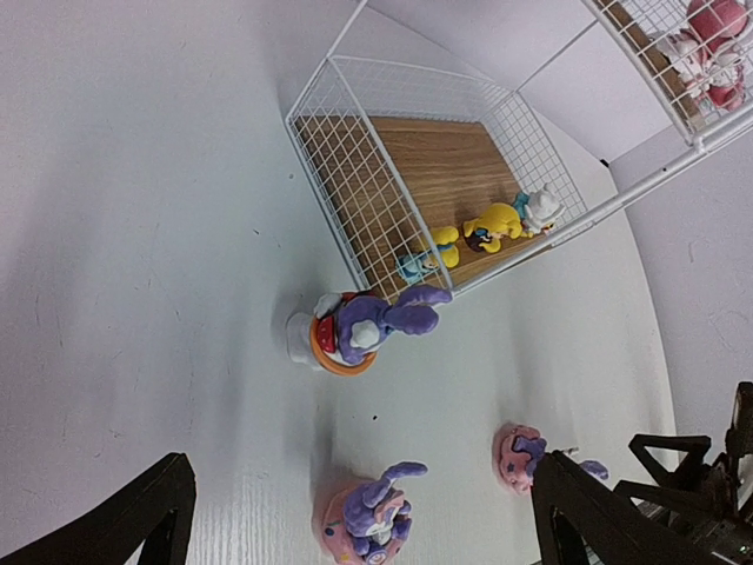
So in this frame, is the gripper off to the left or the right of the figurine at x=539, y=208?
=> left
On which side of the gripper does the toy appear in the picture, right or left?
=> right
